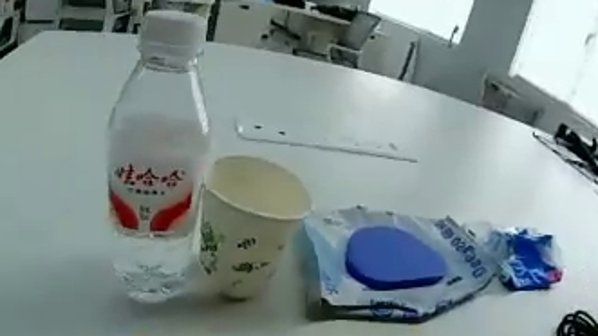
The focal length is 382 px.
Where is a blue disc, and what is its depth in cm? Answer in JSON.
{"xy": [398, 260], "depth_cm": 32.3}
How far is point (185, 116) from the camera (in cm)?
18.0
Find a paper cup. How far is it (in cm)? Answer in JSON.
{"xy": [248, 226], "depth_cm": 22.0}
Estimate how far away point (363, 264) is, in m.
0.308
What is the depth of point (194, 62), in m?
0.175
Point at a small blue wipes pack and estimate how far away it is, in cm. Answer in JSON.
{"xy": [528, 257], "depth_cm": 38.8}
